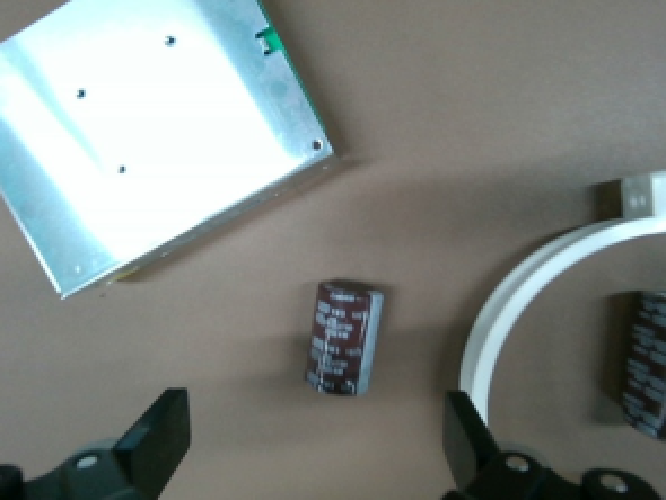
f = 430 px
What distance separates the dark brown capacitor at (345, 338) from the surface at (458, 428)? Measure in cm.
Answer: 6.8cm.
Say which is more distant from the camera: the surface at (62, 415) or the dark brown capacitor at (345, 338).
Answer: The surface at (62, 415).
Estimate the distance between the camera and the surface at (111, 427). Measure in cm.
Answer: 23.0cm.
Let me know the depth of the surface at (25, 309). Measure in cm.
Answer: 22.6cm.
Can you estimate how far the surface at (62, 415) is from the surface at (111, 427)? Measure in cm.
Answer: 2.7cm.
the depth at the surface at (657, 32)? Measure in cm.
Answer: 18.8cm.
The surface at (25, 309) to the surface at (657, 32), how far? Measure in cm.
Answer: 33.1cm.
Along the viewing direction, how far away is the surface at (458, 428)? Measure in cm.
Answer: 12.8cm.
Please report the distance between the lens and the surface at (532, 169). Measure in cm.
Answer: 19.8cm.
